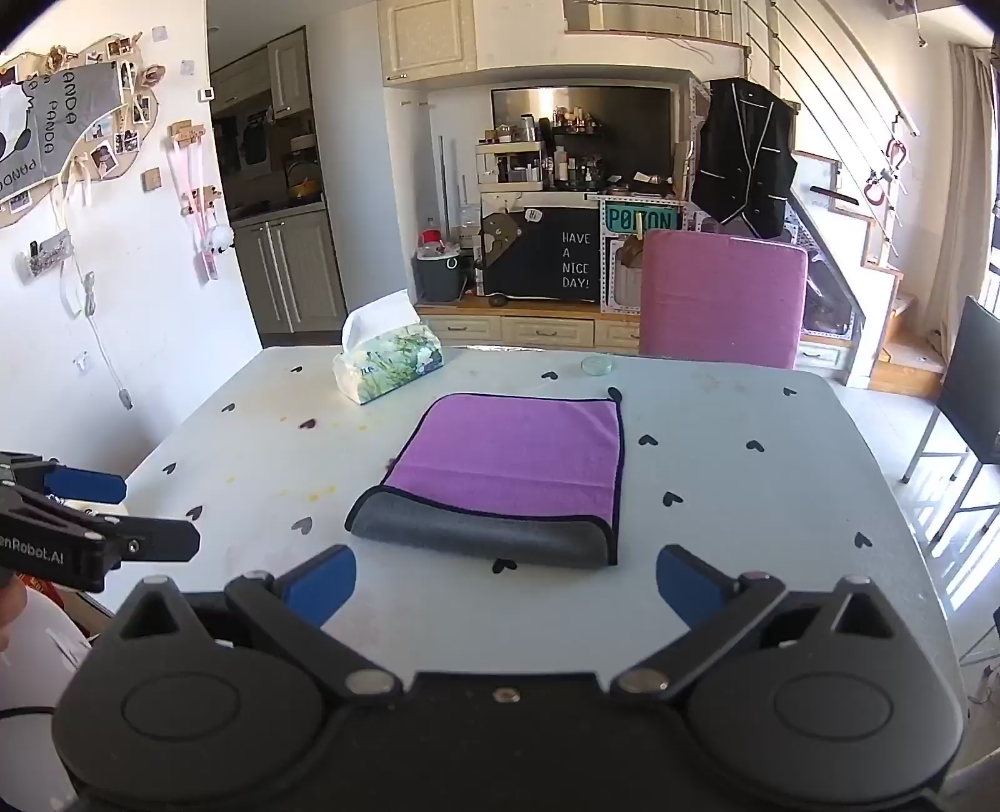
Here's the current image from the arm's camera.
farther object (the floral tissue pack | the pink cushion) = the pink cushion
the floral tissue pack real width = 0.18 m
